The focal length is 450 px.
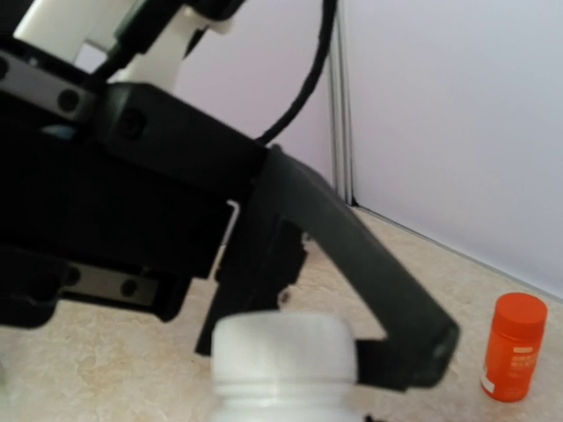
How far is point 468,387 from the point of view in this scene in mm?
446

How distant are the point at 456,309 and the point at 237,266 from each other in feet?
1.715

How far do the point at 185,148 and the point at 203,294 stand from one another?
579 millimetres

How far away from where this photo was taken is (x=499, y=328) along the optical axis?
0.398 m

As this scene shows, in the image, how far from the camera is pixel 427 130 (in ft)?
2.431

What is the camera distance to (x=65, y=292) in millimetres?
117

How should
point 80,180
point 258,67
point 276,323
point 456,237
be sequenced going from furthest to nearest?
1. point 258,67
2. point 456,237
3. point 80,180
4. point 276,323

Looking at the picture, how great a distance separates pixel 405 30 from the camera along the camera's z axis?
715 millimetres

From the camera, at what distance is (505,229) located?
25.80 inches

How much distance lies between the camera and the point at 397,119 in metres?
0.800

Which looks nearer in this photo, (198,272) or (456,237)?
(198,272)

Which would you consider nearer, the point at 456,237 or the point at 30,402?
the point at 30,402

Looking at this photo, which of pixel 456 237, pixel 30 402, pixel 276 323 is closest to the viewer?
pixel 276 323

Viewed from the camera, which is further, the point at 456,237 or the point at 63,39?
the point at 456,237

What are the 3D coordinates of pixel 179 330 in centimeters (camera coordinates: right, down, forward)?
(-13.2, 16.1, 59.1)

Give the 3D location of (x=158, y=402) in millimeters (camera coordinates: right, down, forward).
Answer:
(-132, 214, 471)

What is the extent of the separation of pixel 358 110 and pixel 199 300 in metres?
0.494

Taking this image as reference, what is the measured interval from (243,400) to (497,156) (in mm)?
663

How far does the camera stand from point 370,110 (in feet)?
2.801

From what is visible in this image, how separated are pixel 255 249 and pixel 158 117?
47 millimetres

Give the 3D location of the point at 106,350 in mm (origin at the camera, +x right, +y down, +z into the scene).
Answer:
(-226, 185, 560)

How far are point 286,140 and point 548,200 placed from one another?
0.495 m

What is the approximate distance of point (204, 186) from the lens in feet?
0.407
